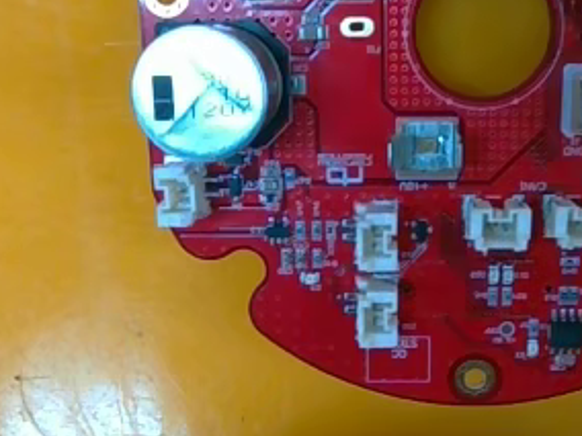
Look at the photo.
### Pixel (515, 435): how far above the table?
0 cm

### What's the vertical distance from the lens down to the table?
12 cm

